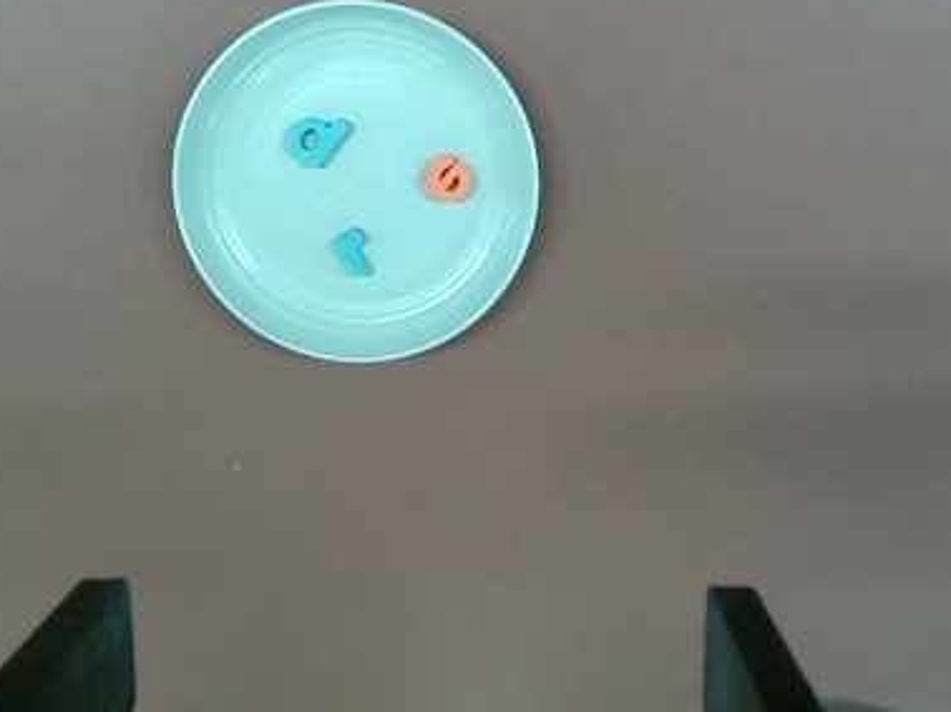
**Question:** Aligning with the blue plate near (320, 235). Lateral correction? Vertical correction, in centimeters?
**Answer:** Move 8.3 centimeters left and 2.4 centimeters up to align with the blue plate.

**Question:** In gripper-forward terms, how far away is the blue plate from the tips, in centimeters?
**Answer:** Estimated 39.5 centimeters.

